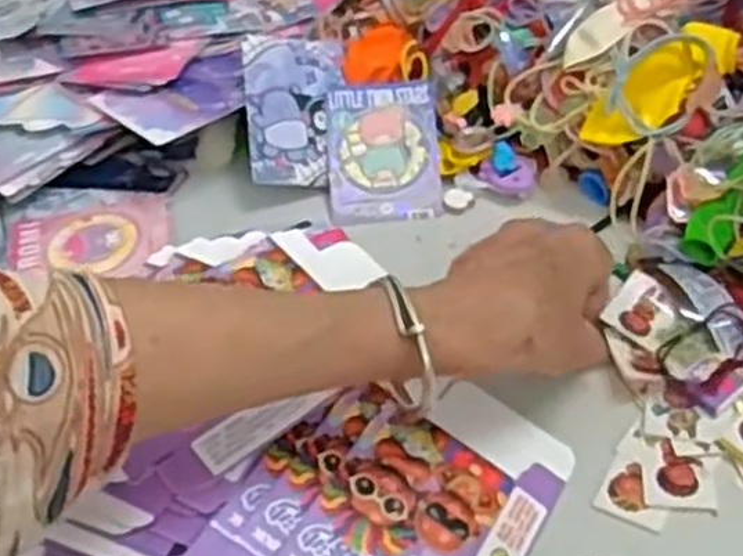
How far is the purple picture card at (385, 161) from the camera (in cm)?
57.4
